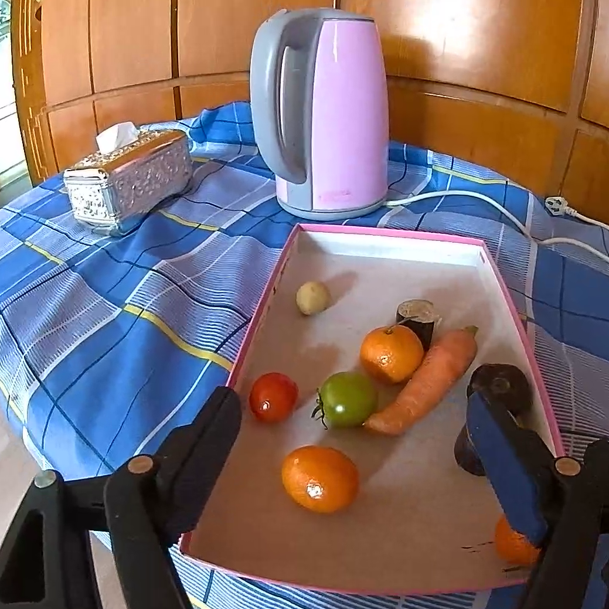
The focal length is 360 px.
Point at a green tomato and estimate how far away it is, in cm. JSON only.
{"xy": [347, 397], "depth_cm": 19.2}
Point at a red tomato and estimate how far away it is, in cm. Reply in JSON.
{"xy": [272, 399], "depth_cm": 19.6}
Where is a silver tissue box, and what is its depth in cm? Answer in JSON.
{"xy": [113, 190], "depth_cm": 35.8}
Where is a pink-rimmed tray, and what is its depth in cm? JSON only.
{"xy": [415, 531], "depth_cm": 15.6}
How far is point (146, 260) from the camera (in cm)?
32.8
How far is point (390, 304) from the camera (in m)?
0.299
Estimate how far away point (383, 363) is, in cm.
22.1
